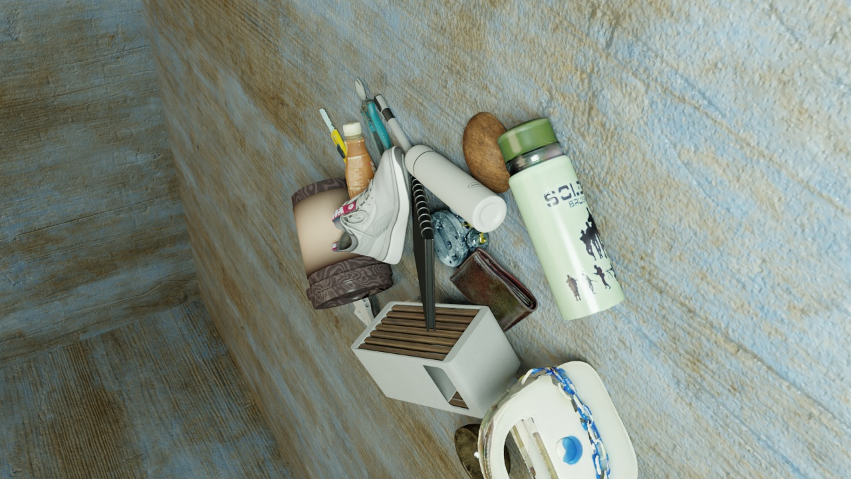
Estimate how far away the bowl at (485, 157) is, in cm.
83.4
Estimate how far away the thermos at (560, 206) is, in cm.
71.5
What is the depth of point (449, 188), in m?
0.853
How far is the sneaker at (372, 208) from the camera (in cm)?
104.4
